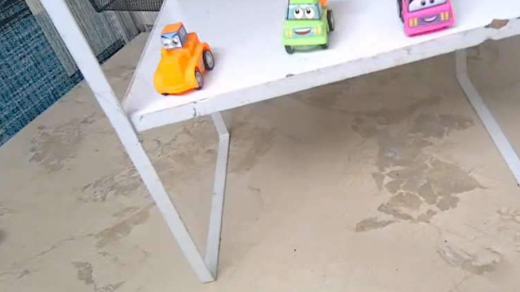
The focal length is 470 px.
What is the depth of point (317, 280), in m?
0.384
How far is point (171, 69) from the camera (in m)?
0.297
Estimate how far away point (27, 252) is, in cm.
49.4
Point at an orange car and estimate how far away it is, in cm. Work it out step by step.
Pixel: (184, 58)
Edge pixels: (180, 93), (190, 33)
Span in pixels = √((190 - 180)² + (93 - 33)²) = 61 px
Physical span ≈ 4.0 cm
Distance = focal length · physical span / span in pixels = 470 · 4.0 / 61 = 30.8 cm
